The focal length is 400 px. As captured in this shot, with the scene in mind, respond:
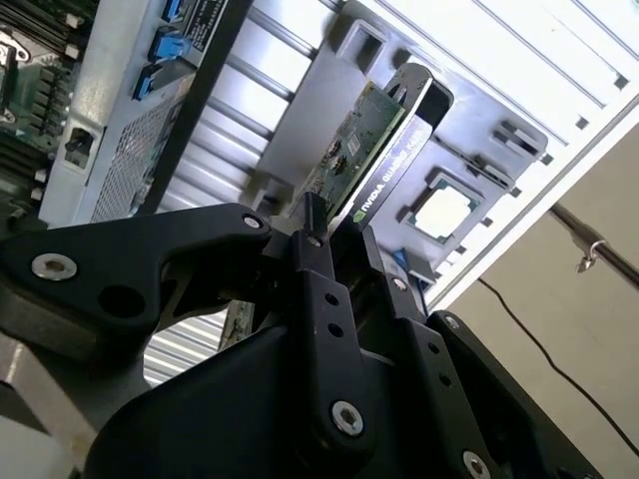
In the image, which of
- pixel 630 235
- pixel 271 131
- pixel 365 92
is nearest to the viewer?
pixel 365 92

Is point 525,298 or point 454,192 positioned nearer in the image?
point 454,192

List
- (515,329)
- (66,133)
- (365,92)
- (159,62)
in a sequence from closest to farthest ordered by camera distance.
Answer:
1. (365,92)
2. (66,133)
3. (159,62)
4. (515,329)

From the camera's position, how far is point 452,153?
1.169ft

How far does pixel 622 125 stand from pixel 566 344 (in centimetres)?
164.4

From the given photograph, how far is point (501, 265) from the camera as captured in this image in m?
1.464

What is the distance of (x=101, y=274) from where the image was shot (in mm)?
68

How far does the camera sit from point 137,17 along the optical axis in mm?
158

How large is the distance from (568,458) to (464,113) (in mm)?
312

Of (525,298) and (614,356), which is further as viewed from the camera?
(614,356)

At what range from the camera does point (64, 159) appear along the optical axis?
0.190 meters

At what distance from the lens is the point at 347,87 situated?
0.331 m

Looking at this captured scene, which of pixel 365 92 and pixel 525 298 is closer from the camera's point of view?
pixel 365 92

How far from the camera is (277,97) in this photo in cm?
33.9

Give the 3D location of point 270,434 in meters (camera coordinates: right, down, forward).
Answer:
(-0.008, 0.031, 0.062)

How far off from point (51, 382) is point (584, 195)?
1.570m

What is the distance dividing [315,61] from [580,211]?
136.4cm

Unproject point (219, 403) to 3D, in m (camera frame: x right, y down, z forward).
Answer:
(-0.016, 0.026, 0.062)

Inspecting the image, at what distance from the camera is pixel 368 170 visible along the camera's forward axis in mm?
127

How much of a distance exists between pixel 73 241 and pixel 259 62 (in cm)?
29.3

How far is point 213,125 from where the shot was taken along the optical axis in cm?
35.2

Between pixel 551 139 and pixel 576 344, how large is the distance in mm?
1690

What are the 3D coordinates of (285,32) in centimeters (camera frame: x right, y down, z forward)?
(-2.7, -16.5, 31.4)
